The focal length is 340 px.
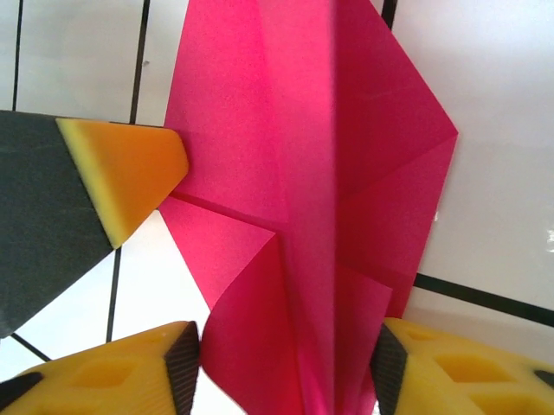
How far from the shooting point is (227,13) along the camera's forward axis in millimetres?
111

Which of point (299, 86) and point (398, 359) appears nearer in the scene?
point (398, 359)

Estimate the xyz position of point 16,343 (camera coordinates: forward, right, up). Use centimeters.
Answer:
(20.0, -15.3, -7.8)

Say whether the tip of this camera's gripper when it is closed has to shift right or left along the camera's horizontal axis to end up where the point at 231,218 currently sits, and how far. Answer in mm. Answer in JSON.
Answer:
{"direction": "left", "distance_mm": 17}

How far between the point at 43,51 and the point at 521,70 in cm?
20.8

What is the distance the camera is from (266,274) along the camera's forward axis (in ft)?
0.34

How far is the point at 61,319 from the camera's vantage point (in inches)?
6.98

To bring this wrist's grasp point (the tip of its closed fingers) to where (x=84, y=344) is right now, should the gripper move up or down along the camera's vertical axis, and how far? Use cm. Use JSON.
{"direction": "down", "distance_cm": 3.2}

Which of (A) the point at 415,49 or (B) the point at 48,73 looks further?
(B) the point at 48,73

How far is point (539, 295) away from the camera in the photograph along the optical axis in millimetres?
81

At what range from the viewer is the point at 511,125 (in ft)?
0.27

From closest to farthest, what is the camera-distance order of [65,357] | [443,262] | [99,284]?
[65,357]
[443,262]
[99,284]

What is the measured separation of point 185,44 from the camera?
118 mm

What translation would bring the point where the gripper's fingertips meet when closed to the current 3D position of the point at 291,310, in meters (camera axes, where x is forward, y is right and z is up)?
(0.006, 0.002, 0.005)

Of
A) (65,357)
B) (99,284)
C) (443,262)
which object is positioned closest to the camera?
(65,357)

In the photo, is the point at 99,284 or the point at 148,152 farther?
the point at 99,284

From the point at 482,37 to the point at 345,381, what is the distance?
0.312 ft

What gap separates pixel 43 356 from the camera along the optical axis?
7.34 inches

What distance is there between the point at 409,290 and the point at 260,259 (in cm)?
4.4

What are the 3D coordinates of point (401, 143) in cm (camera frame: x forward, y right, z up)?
(9.0, 3.3, 1.8)

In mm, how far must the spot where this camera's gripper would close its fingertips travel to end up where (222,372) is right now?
20

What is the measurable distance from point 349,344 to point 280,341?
19 mm

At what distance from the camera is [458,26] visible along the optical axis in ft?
0.28

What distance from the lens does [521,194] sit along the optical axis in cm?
8.2

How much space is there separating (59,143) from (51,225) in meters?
0.02

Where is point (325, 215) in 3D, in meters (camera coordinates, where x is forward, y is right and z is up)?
(0.098, 0.014, -0.001)

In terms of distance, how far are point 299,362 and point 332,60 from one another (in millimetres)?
84
